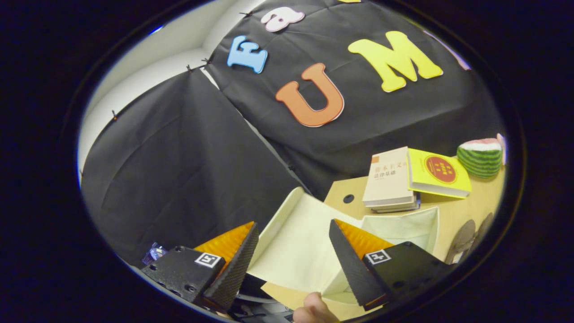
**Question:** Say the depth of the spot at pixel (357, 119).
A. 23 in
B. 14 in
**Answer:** A

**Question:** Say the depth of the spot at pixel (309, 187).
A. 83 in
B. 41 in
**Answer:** B

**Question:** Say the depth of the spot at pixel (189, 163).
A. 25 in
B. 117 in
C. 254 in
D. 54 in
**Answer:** A

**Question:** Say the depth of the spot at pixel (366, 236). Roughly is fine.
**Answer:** 4 in

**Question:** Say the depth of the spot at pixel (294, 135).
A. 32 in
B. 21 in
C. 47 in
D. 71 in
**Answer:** A

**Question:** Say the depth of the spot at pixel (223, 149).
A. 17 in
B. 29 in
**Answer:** B

